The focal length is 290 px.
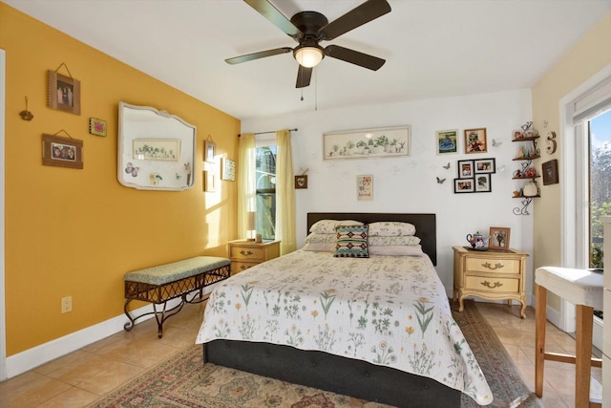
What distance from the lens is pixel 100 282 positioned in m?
2.53

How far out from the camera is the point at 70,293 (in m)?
2.30

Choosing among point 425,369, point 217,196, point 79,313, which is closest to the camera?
point 425,369

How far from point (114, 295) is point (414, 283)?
8.63 ft

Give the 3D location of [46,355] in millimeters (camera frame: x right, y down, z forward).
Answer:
(-1931, 1131, 2127)

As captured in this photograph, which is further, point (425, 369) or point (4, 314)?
point (4, 314)

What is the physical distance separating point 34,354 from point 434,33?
3.84 metres

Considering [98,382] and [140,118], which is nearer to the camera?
[98,382]

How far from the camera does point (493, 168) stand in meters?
3.39

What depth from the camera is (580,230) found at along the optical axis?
2.52 m

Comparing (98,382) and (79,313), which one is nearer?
(98,382)

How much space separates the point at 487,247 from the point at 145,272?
141 inches

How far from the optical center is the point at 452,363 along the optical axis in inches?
57.9

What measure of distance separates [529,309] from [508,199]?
1.25m

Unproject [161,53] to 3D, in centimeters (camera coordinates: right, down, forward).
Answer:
(-128, -135, 255)

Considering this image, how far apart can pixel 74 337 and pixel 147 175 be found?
1537mm

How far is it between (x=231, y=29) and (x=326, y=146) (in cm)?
211

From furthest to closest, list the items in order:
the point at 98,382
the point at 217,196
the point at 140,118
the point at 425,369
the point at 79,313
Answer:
the point at 217,196 → the point at 140,118 → the point at 79,313 → the point at 98,382 → the point at 425,369

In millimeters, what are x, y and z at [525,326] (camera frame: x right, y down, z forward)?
(2106, 1170, 2732)

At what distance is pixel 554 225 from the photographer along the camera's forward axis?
2791 mm

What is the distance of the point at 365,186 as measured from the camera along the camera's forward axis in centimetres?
387

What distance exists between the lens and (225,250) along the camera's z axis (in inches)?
165

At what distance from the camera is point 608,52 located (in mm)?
2049
